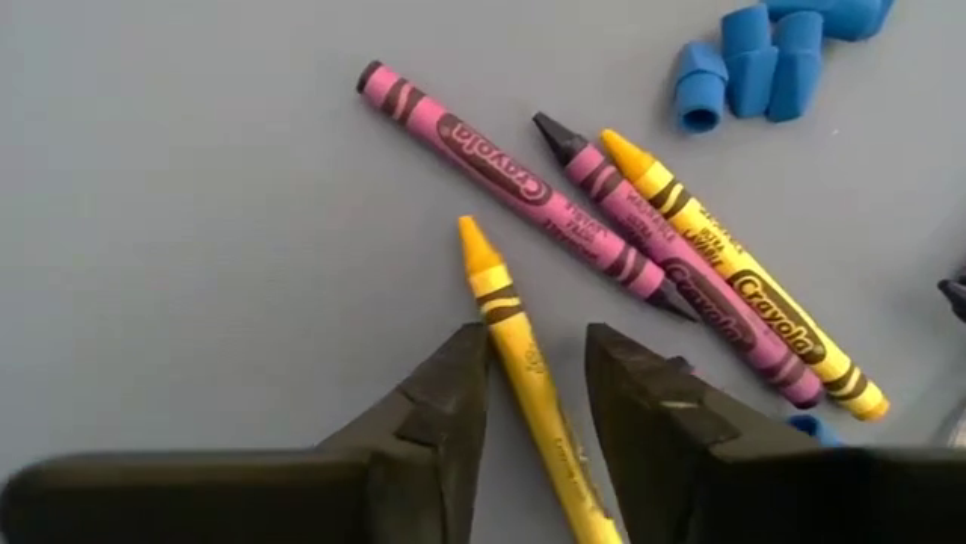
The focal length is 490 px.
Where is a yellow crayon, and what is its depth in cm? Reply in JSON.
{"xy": [856, 393], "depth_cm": 11.1}
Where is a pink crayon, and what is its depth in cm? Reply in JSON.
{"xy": [394, 95], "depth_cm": 10.3}
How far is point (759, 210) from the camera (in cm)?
11.8
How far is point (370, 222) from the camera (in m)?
0.105
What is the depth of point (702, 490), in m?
0.061
